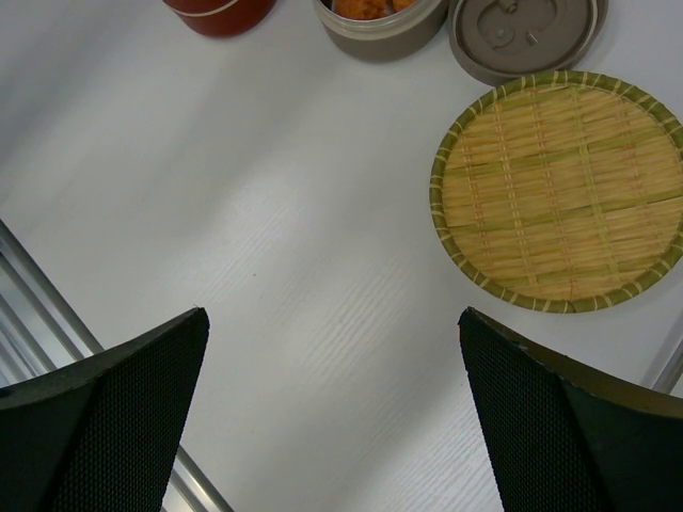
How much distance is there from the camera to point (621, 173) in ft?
0.970

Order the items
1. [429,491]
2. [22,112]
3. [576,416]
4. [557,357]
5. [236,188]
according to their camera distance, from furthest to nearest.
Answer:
[22,112], [236,188], [429,491], [557,357], [576,416]

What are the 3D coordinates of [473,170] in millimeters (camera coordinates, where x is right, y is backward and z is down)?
(101, -321, -69)

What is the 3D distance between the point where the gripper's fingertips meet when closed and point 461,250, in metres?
0.188

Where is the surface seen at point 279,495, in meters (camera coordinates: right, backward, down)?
(-0.051, -0.338, 0.192)

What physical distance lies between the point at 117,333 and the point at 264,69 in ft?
0.944

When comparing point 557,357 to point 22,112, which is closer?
point 557,357

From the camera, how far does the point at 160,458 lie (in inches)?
4.37

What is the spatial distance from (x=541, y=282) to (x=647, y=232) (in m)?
0.077

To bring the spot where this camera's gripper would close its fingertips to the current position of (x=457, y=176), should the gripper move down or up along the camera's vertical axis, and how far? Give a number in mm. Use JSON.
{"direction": "up", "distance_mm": 84}

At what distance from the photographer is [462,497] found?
0.304 metres

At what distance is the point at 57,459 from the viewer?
0.232 ft

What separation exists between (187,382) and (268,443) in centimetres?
24.4

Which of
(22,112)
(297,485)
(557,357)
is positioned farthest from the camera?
(22,112)

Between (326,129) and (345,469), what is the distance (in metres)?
0.285

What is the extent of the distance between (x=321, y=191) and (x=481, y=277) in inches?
5.99

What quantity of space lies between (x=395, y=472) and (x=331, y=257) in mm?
175

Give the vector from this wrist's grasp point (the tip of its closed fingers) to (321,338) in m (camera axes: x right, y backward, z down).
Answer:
(-0.012, -0.197, 0.045)

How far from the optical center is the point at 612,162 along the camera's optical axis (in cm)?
29.9

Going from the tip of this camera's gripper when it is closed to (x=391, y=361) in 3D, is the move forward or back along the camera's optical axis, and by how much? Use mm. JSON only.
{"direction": "forward", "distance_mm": 181}

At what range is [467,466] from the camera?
0.306 metres

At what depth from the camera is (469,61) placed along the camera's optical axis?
0.333 meters

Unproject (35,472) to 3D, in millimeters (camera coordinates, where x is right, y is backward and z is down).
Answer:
(-49, -66, 34)

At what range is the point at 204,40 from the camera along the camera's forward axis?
16.46 inches

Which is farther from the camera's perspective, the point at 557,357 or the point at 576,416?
the point at 557,357

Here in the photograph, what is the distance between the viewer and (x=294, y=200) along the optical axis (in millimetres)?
370

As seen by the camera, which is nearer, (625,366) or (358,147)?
(625,366)
